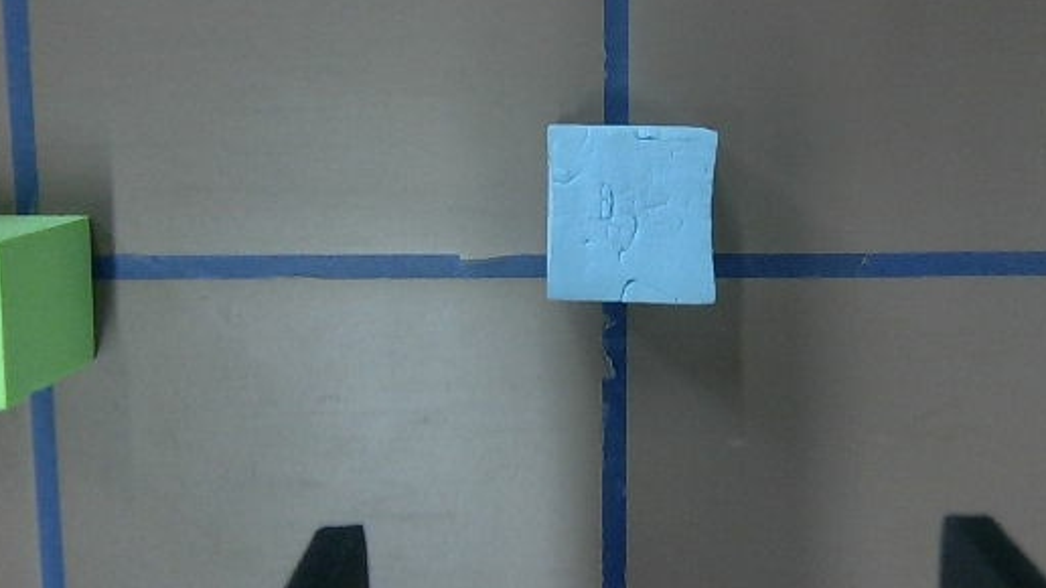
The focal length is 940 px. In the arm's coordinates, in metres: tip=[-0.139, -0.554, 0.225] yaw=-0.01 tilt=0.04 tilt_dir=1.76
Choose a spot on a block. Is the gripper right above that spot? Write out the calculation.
Block: at (5, 280)
Going straight down, the gripper lands at: (615, 305)
Offset right in the image ≈ -0.216 m
Offset up in the image ≈ 0.024 m
Image right, in the arm's axes = (cos(yaw), sin(yaw)) = (cos(-0.01), sin(-0.01)) = (1.000, -0.010)
Image up, in the arm's axes = (-sin(yaw), cos(yaw)) = (0.010, 1.000)
Move = offset right · image right + offset up · image up = -0.216 · (1.000, -0.010) + 0.024 · (0.010, 1.000) = (-0.216, 0.026) m
New position = tip + move = (-0.139, -0.554) + (-0.216, 0.026) = (-0.355, -0.528) m
Distance to move = √((-0.216)² + 0.026²) = 0.218 m
Lined up (within 0.02 m)? 0.218 ≥ 0.02, so no
